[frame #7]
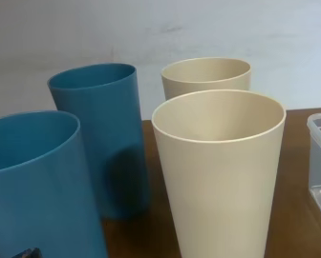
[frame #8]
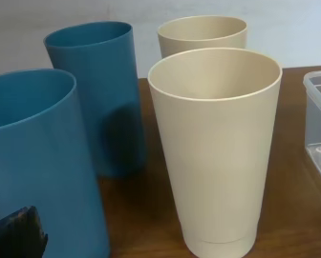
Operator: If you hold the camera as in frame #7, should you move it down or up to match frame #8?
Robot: down
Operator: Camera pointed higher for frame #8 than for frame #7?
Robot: no
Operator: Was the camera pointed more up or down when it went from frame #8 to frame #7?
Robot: up
